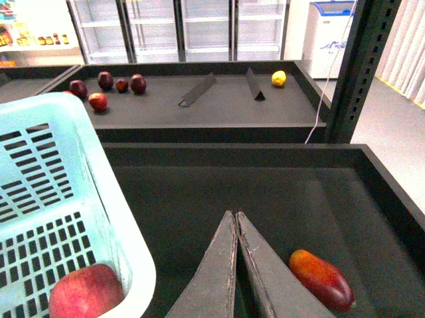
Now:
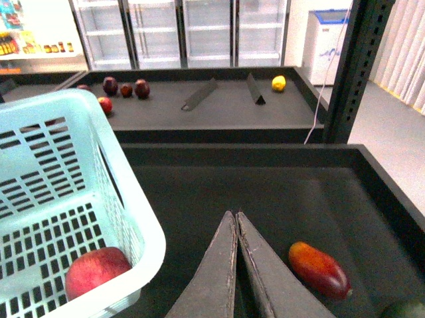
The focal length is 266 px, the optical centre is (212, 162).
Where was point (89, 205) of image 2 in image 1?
[77, 214]
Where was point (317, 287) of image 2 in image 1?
[320, 298]
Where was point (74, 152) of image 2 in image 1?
[59, 160]
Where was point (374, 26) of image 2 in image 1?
[381, 20]
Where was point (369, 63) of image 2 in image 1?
[375, 59]
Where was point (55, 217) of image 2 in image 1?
[41, 228]
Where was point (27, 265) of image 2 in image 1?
[9, 281]
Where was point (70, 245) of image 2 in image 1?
[57, 258]
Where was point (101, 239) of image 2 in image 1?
[90, 251]
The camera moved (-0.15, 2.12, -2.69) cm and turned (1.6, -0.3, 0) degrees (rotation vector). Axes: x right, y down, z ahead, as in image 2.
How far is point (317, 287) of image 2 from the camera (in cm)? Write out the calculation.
Match in image 1: (320, 298)
Lens distortion: small
Corrected for the turn = (320, 298) rotated by (-1.6, 0.3, 0) degrees = (323, 308)
Shift in y = 308 − 287 = 21 px
Pixels from centre = 308 − 162 = 146 px
Depth = (focal length × move down − pixels from centre × move ahead) / shift = (266 × 2.12 − 146 × (-2.69)) / 21 = (563.92 − (-392.74)) / 21 = 956.66 / 21 = 45.6 cm
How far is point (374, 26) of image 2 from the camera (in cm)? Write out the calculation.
Match in image 1: (381, 20)
Lens distortion: small
Corrected for the turn = (381, 20) rotated by (-1.6, 0.3, 0) degrees = (381, 29)
Shift in x = 381 − 374 = 7 px, too small to triangulate
Estimated depth ≈ 60.1 cm
